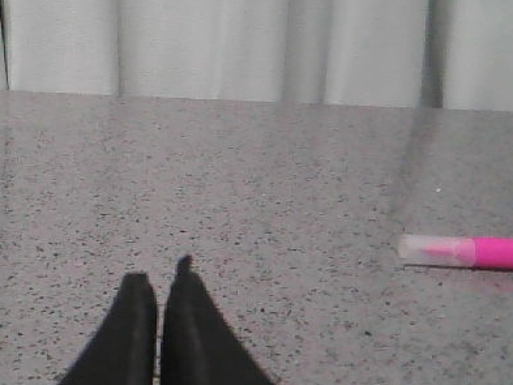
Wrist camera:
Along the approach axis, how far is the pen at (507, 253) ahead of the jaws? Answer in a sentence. Along the gripper's pointing direction, the pen at (507, 253) lies ahead of the fingertips by 19.2 centimeters.
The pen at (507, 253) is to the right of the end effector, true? Yes.
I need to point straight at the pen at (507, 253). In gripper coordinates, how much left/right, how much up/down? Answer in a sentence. To center the pen at (507, 253) on the tool axis, the gripper moves 18.1 centimeters to the right and 10.2 centimeters down.
